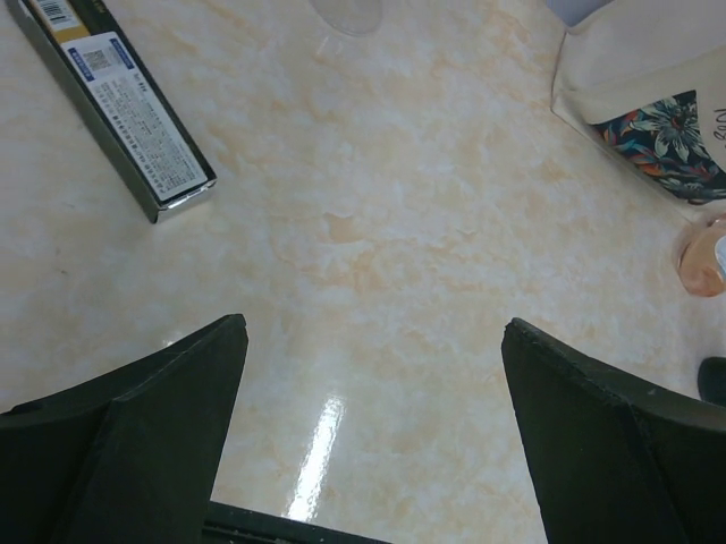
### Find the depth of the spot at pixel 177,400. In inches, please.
3.9 inches.

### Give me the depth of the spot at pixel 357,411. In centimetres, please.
38.6 centimetres.

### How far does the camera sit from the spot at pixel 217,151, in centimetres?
36.7 centimetres.

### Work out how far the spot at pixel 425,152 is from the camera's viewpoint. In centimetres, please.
47.2 centimetres.

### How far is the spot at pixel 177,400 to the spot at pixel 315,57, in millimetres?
408 millimetres.

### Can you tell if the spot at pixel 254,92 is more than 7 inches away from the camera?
Yes.

